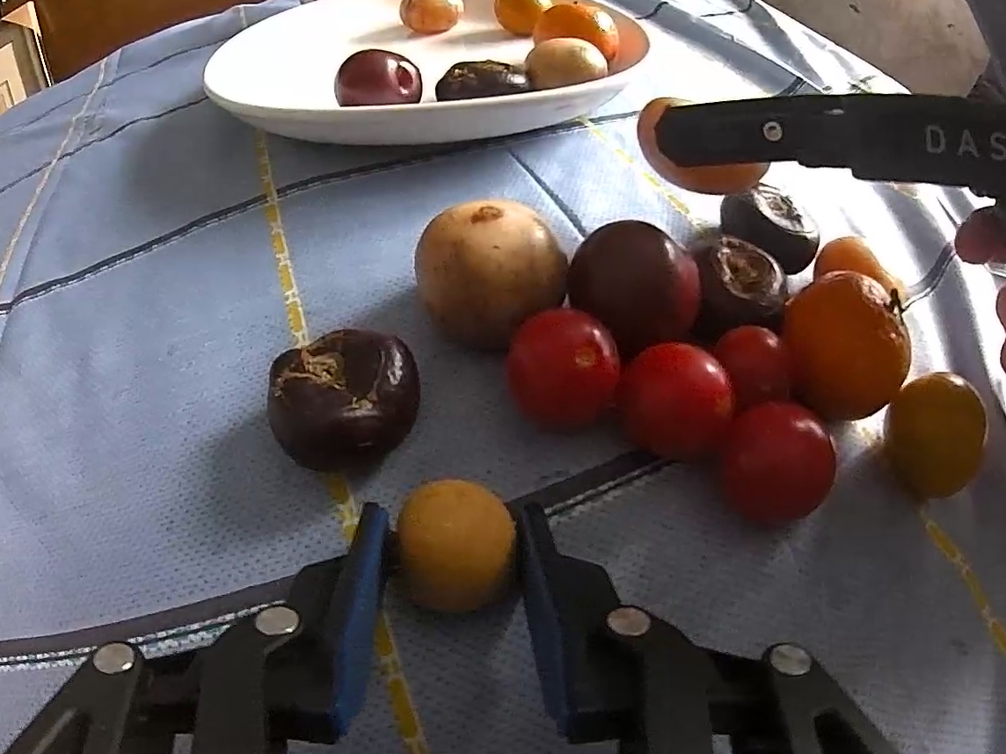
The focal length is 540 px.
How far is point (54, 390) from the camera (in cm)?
16.3
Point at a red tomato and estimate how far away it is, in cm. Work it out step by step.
Pixel: (563, 358)
Edge pixels: (562, 308), (562, 429)
Size in pixels = 429 − 308 = 121 px
Physical size ≈ 3.0 cm
Distance = focal length × physical size / size in pixels = 540 × 3.0 / 121 = 13.4 cm
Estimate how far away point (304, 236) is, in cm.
19.8
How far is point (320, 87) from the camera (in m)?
0.276
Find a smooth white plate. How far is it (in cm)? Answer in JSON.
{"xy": [274, 72], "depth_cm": 28.2}
